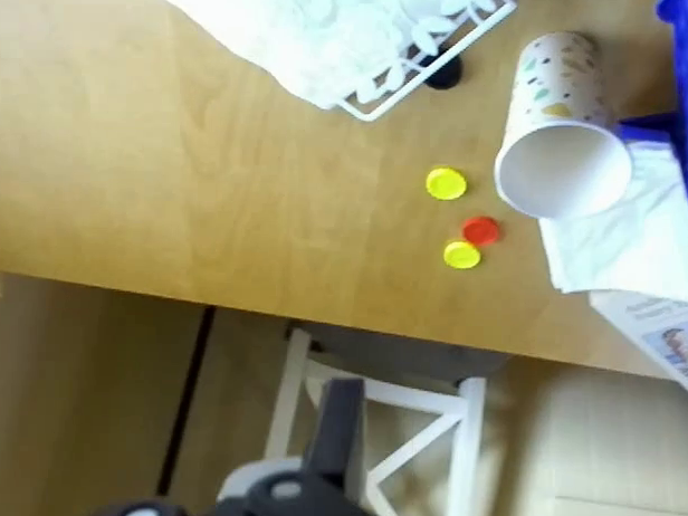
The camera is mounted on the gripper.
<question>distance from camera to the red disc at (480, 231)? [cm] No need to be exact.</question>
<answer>74 centimetres</answer>
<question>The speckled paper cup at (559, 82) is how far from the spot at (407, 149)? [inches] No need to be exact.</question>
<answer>7 inches</answer>
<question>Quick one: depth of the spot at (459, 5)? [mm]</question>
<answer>524 millimetres</answer>
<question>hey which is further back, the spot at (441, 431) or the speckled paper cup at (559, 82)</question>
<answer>The spot at (441, 431)</answer>
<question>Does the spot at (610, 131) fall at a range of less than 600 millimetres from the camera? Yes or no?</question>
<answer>Yes</answer>
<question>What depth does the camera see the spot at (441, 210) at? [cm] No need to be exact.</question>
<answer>73 centimetres</answer>
